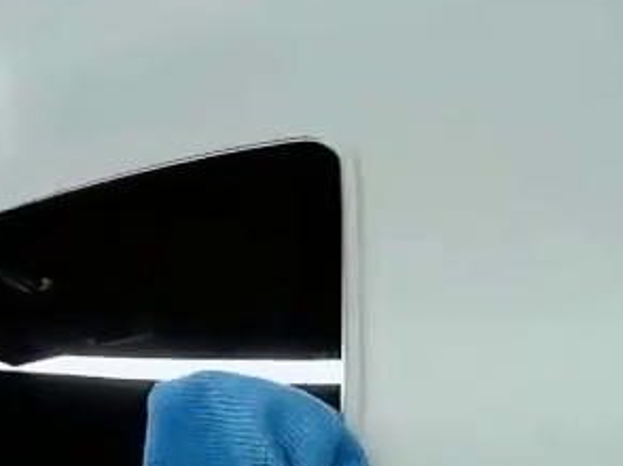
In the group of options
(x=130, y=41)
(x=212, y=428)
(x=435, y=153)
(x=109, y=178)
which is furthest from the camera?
(x=130, y=41)

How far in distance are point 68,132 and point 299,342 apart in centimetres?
19.1

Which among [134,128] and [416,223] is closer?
[416,223]

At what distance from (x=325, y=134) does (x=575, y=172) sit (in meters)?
0.102

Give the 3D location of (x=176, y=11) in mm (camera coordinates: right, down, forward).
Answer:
(-84, -154, 267)

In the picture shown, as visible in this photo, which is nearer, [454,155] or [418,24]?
[454,155]

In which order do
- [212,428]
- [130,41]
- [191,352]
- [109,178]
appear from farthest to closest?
1. [130,41]
2. [109,178]
3. [191,352]
4. [212,428]

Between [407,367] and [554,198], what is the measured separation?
0.277 ft

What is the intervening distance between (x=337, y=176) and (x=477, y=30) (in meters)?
0.117

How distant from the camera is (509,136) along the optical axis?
0.542ft

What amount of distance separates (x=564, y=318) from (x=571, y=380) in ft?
0.066

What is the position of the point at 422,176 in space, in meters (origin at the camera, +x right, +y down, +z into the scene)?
(0.041, -0.022, 0.163)

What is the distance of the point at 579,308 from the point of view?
12.9 cm

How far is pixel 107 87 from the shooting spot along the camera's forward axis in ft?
0.791

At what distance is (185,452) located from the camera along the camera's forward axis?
102 mm

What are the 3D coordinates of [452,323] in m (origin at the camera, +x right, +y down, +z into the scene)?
(0.045, 0.027, 0.135)

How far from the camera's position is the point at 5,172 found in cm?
23.2

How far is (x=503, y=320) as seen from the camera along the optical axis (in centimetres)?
13.2

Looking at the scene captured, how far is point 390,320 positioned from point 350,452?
0.046 metres

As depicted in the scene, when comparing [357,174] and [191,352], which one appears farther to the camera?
[357,174]

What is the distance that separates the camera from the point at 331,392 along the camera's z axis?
128 mm

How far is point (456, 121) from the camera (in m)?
0.173

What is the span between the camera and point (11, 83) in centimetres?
29.4
